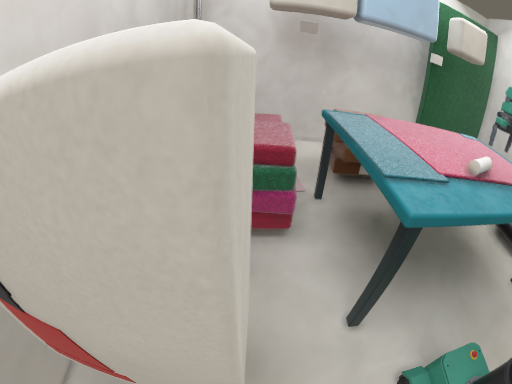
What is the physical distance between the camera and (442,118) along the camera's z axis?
7.977 feet

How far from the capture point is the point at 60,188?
0.092m

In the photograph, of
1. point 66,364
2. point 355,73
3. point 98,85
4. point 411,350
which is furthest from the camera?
point 355,73

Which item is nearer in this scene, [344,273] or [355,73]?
[344,273]

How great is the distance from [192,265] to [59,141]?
0.292 ft

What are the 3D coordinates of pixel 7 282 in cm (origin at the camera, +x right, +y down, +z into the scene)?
(-34.4, 12.5, 18.3)

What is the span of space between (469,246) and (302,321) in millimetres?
1594

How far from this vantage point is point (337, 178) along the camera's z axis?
2.213 metres

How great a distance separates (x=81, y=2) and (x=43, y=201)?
3.978 ft

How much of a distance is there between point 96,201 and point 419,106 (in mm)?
3445

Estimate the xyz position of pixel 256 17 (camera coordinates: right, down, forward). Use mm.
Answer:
(6, -1982, 2210)

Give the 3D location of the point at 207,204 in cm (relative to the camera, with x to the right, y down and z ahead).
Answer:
(-2.0, 0.5, 9.6)

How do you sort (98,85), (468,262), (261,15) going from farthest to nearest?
(261,15), (468,262), (98,85)

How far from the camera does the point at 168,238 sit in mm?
106

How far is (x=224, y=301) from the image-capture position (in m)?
0.138

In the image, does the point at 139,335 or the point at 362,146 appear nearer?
the point at 139,335

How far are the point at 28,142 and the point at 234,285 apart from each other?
144 millimetres

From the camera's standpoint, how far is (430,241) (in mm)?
1462

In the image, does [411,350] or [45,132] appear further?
[411,350]

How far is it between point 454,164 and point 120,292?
128.5 centimetres

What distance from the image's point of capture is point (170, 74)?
67 mm

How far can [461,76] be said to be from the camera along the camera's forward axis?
2.072 m

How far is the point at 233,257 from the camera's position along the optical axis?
0.417 ft
